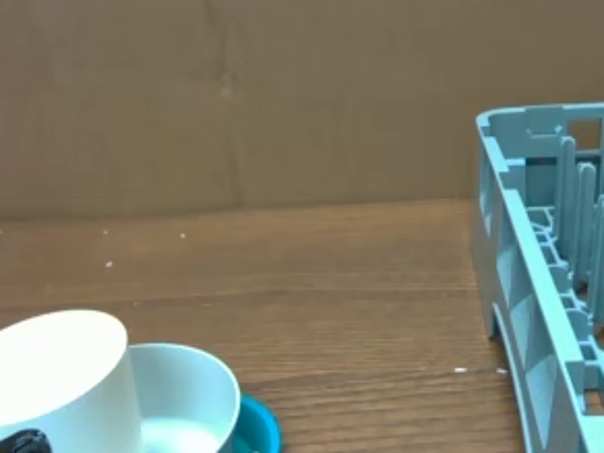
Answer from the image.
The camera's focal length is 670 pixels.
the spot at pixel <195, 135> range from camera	0.634 metres
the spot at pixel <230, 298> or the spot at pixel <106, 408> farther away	the spot at pixel <230, 298>
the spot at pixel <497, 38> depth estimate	0.561 metres
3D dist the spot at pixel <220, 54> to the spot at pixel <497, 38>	0.241 metres
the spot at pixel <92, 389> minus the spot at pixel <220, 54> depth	-0.315 metres
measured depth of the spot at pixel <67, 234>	0.655 metres
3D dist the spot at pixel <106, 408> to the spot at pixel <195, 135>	0.380 metres
